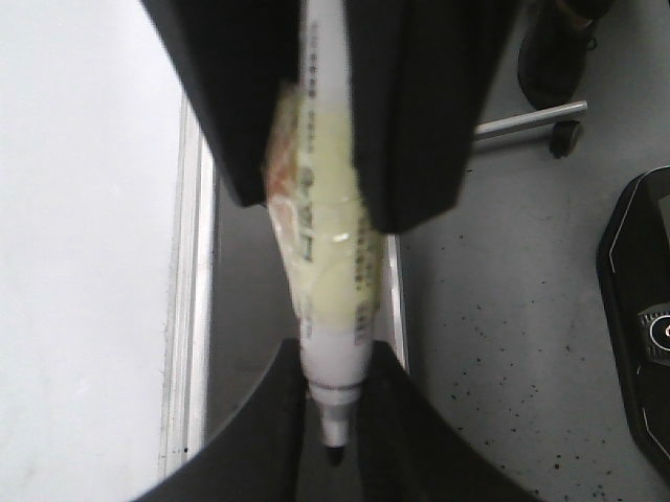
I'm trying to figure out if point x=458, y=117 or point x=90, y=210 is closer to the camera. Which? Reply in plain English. Point x=458, y=117, I think.
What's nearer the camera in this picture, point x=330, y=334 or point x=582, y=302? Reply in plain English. Point x=330, y=334 is closer to the camera.
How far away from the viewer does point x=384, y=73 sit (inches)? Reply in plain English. About 3 in.
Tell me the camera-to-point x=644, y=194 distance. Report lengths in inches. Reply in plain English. Roughly 33 in from the viewpoint.
